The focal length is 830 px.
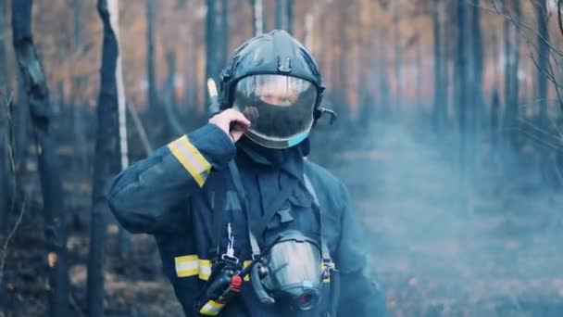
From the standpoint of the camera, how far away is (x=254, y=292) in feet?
10.4

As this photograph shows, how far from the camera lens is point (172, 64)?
39.2 meters

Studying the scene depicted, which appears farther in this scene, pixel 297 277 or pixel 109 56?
pixel 109 56

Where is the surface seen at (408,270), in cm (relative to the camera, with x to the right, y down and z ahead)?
(181, 159, 1184)

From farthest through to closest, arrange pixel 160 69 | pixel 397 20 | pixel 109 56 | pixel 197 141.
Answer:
pixel 160 69 > pixel 397 20 > pixel 109 56 > pixel 197 141

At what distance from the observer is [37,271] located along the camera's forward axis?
10.9 m

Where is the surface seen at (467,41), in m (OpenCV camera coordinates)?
(3.92, -2.47, 17.58)

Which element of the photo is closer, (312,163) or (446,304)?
(312,163)

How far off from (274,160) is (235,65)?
0.43 meters

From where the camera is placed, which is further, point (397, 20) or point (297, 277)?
point (397, 20)

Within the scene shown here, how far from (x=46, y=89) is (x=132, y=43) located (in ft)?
99.5

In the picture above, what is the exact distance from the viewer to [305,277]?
10.2 feet

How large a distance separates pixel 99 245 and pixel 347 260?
4.42 metres

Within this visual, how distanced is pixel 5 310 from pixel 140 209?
17.5 ft

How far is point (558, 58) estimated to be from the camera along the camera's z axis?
241 inches

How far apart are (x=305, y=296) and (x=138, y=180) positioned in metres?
0.76

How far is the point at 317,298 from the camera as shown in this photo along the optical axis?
125 inches

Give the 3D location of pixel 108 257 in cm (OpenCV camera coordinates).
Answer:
(-266, 152, 1281)

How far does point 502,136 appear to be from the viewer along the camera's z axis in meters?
25.7

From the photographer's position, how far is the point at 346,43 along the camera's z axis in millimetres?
43031

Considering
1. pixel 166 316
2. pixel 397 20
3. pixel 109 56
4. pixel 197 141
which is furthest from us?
pixel 397 20

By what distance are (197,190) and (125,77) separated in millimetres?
25746

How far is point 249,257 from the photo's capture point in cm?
317
